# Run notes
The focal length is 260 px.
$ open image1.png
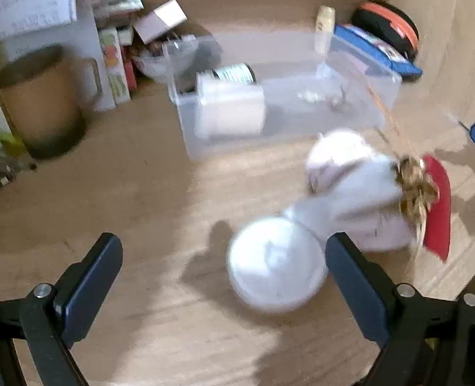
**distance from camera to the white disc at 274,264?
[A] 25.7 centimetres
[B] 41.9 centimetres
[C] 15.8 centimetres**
[C]

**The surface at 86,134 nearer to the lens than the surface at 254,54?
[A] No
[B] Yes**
[B]

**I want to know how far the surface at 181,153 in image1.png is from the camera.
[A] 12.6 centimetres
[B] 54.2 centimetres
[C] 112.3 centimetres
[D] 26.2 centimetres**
[D]

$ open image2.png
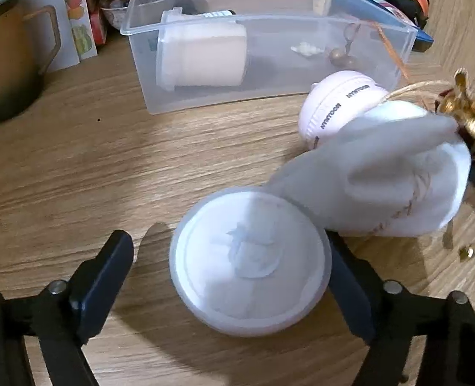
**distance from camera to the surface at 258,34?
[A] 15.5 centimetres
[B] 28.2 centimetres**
[A]

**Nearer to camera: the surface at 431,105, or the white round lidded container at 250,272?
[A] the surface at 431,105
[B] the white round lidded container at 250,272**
[B]

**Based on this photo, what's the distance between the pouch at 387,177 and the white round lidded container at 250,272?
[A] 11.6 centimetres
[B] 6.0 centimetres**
[B]

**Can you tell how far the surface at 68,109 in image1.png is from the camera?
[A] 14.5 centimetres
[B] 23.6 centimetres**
[B]

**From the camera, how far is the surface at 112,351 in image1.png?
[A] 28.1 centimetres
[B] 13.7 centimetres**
[B]

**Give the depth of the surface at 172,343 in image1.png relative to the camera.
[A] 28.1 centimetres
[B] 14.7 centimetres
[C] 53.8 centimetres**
[B]

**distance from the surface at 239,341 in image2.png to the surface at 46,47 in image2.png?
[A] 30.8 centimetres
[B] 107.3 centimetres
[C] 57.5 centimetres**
[A]

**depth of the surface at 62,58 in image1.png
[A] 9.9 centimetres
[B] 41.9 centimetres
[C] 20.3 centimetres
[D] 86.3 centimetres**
[C]

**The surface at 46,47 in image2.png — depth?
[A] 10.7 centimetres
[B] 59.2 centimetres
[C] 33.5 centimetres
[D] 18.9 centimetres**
[D]

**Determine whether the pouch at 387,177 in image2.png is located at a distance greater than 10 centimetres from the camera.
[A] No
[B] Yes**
[A]

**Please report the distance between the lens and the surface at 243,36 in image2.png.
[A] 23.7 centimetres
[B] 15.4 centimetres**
[B]

